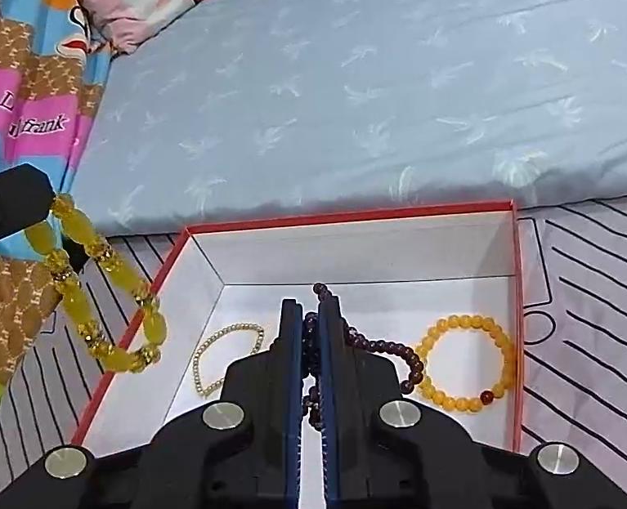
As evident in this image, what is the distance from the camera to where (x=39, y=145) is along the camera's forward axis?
56.1 centimetres

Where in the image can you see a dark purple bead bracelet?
(383,347)

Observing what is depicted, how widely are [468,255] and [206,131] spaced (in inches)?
12.53

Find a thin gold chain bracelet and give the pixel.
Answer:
[227,354]

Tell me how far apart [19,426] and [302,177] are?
0.319m

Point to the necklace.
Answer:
[113,288]

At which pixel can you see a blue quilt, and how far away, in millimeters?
[513,76], 409 millimeters

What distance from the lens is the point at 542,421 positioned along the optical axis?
0.244m

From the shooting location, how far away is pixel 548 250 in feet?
1.040

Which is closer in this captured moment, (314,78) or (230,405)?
(230,405)

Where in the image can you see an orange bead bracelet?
[464,362]

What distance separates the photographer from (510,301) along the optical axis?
304mm

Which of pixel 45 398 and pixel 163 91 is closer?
pixel 45 398

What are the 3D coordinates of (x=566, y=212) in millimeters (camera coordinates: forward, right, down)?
(331, 181, -26)

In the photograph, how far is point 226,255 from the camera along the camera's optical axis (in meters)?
0.373

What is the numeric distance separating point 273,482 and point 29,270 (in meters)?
0.508

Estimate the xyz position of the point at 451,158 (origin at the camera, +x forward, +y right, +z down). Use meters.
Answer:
(0.362, 0.103, -0.069)

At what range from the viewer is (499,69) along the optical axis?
424 millimetres

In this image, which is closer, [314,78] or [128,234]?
[128,234]

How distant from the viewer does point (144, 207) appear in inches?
17.88

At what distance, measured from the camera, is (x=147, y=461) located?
0.232 ft

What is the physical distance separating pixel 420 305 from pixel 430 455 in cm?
26.0
